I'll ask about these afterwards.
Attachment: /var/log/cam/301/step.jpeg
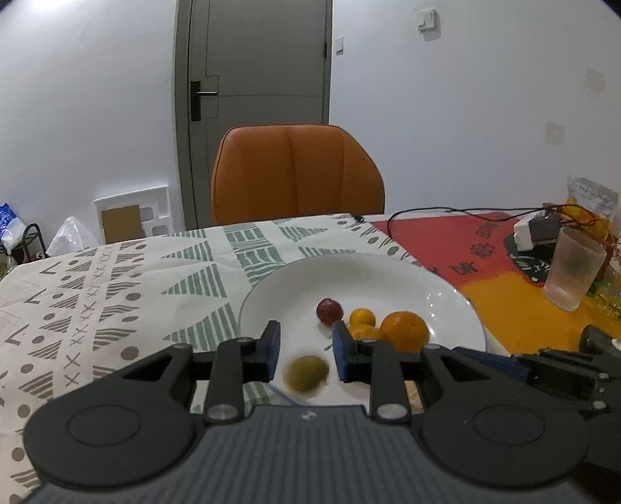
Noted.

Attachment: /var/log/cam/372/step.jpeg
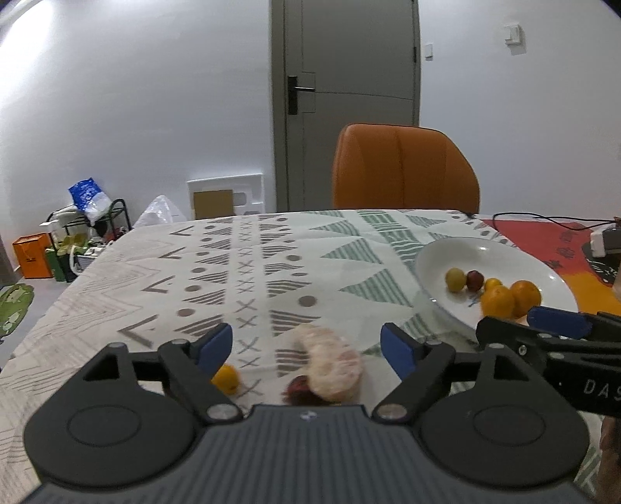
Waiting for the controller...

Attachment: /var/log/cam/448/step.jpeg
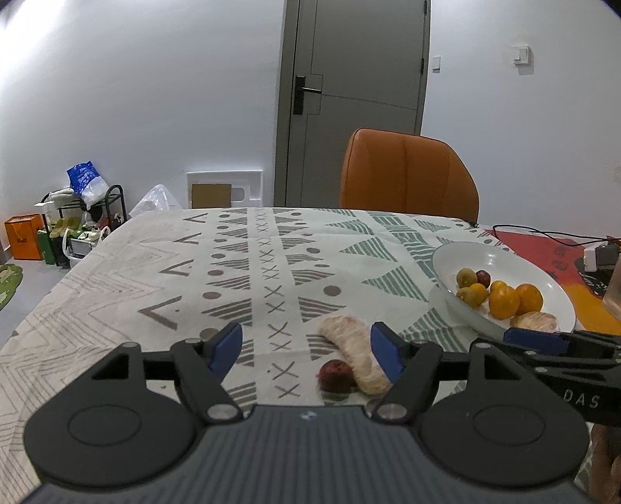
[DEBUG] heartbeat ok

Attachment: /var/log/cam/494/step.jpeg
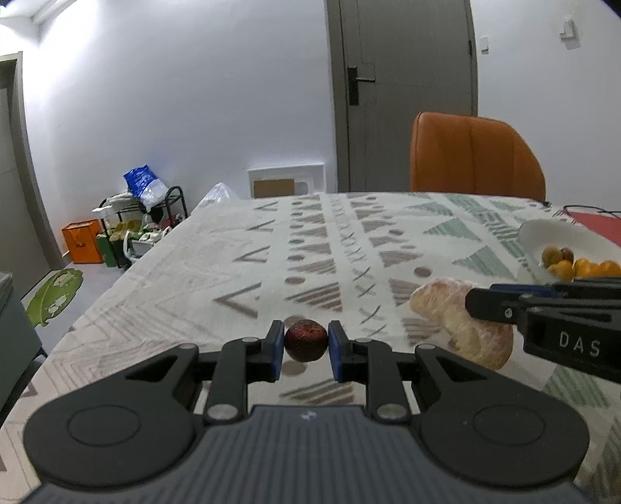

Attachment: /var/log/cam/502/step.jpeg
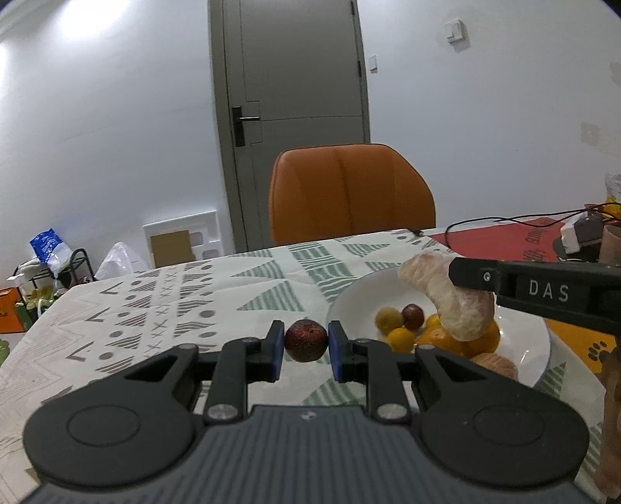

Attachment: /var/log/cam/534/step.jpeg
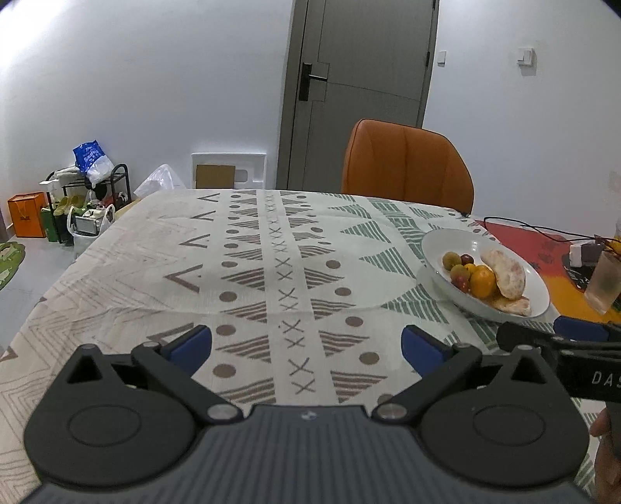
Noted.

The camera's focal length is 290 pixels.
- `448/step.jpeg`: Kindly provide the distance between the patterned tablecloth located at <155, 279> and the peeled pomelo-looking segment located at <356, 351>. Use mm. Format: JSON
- {"result_mm": 232}
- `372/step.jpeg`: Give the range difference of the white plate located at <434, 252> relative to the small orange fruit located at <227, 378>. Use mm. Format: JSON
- {"result_mm": 130}
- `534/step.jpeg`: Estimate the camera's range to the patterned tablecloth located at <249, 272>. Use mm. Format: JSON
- {"result_mm": 320}
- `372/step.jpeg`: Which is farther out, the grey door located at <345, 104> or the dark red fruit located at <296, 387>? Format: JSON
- {"result": "grey door"}
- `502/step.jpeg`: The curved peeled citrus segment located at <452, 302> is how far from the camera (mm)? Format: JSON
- {"result_mm": 161}
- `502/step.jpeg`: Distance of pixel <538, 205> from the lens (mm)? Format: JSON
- {"result_mm": 652}
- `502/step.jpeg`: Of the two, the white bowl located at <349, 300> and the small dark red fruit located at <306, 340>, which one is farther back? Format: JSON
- {"result": "white bowl"}
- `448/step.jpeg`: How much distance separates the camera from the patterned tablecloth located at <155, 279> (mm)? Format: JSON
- {"result_mm": 299}
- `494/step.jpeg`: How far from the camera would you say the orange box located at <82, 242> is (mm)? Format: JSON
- {"result_mm": 1779}
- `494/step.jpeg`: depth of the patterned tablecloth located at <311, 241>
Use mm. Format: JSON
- {"result_mm": 349}
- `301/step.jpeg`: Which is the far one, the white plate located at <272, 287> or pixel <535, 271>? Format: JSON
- {"result": "pixel <535, 271>"}
